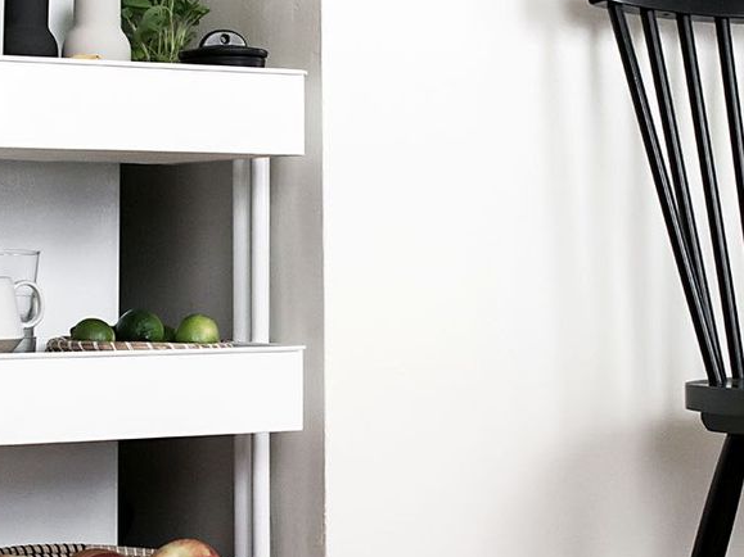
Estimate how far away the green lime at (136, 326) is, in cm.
195.4
